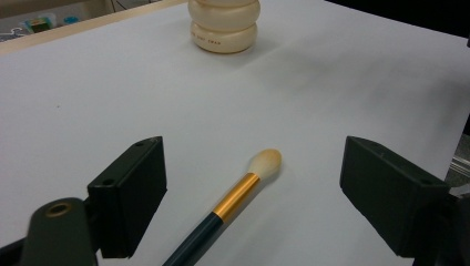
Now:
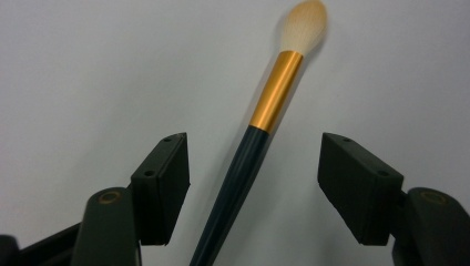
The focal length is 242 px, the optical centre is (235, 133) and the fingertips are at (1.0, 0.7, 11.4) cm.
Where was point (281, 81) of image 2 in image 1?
[240, 190]
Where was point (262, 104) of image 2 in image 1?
[224, 201]
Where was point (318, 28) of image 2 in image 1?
[273, 164]
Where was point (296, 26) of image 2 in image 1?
[260, 160]
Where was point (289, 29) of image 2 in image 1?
[256, 161]
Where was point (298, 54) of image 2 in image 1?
[257, 177]
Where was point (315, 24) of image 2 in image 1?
[272, 162]
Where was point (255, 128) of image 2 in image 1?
[215, 214]
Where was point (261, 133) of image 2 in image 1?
[217, 219]
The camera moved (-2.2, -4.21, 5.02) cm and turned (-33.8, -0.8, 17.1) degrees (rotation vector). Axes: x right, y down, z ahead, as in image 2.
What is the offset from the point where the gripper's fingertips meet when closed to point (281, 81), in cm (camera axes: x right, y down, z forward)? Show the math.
Match in image 1: (240, 190)
Lens distortion: small
With the camera's turn undone = (240, 190) rotated by (33.8, 0.8, -17.1) degrees = (239, 40)
Parallax in x = 239 − 281 = -42 px
Pixels from centre = 239 − 235 = 4 px
Depth = (focal length × move right − pixels from centre × move ahead) / parallax = (242 × (-2.2) − 4 × 5.02) / (-42) = (-532.4 − 20.08) / (-42) = -552.48 / (-42) = 13.2 cm
Right of the camera = (x − centre x) × depth / focal length = (281 − 235) × 13.2 / 242 = 2.5 cm
Down from the camera = (y − centre y) × depth / focal length = (81 − 133) × 13.2 / 242 = -2.8 cm
From the fingertips = (right, down, depth) − fingertips = (2.5, -2.8, 13.2) − (1.0, 0.7, 11.4) = (1.5, -3.5, 1.8) cm
Between the fingers? no
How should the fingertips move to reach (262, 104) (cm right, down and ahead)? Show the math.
Match in image 1: (224, 201)
Lens distortion: small
With the camera's turn undone = (224, 201) rotated by (33.8, 0.8, -17.1) degrees = (226, 56)
Parallax in y = 56 − 104 = -48 px
Pixels from centre = 56 − 133 = -77 px
Depth = (focal length × move down − pixels from centre × move ahead) / parallax = (242 × (-4.21) − (-77) × 5.02) / (-48) = (-1018.82 − (-386.54)) / (-48) = -632.28 / (-48) = 13.2 cm
Right of the camera = (x − centre x) × depth / focal length = (262 − 235) × 13.2 / 242 = 1.5 cm
Down from the camera = (y − centre y) × depth / focal length = (104 − 133) × 13.2 / 242 = -1.6 cm
From the fingertips = (right, down, depth) − fingertips = (1.5, -1.6, 13.2) − (1.0, 0.7, 11.4) = (0.5, -2.3, 1.8) cm
Between the fingers? no
